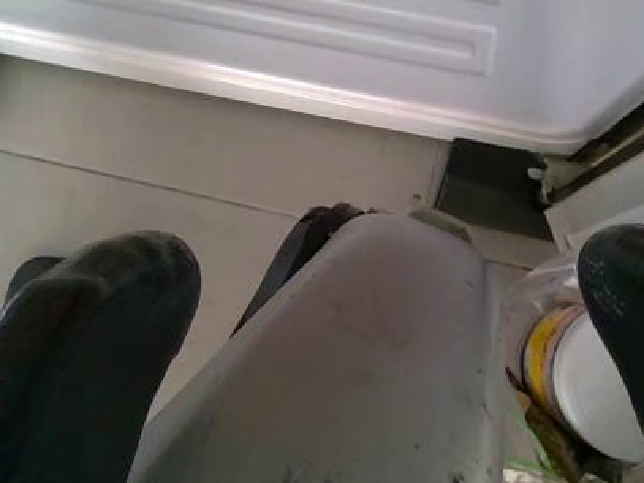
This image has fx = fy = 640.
Q: Out of the surface at (170,34) and the surface at (619,292), which one is the farther away?
A: the surface at (170,34)
Q: If I'm looking through this camera, how far away is the surface at (575,179)?
A: 411 mm
Q: In this picture, how far from the camera is the surface at (271,371)?
A: 111 mm
Q: Does the surface at (203,64) appear closer to the camera than the surface at (127,216) in this picture? Reply YES or NO.
A: YES
Q: I want to know how far the surface at (40,350) is from the camera.
A: 67 mm
